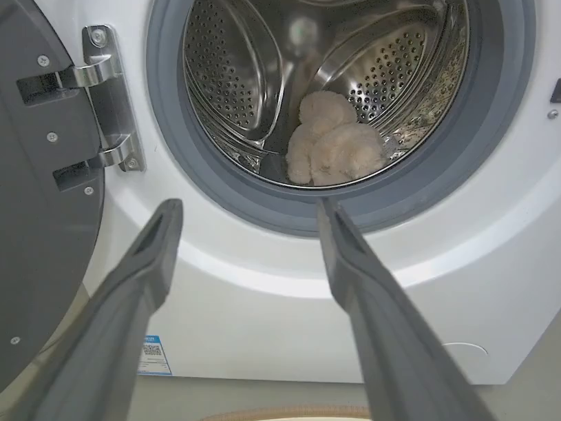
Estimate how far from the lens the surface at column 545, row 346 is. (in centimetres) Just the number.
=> 63.7
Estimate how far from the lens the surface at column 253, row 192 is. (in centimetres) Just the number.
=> 40.7
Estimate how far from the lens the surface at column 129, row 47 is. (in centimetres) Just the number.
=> 28.0
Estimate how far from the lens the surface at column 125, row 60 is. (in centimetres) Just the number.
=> 28.6
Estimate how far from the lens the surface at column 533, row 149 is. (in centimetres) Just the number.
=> 33.6
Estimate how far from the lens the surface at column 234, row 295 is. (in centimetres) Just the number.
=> 43.1
